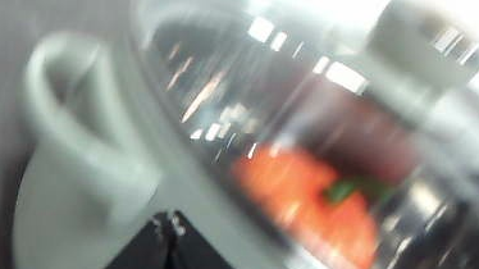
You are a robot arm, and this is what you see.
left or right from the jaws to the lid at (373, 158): right
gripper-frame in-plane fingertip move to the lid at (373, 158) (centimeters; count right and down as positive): 9.5, 4.3
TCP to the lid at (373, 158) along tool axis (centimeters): 13.2
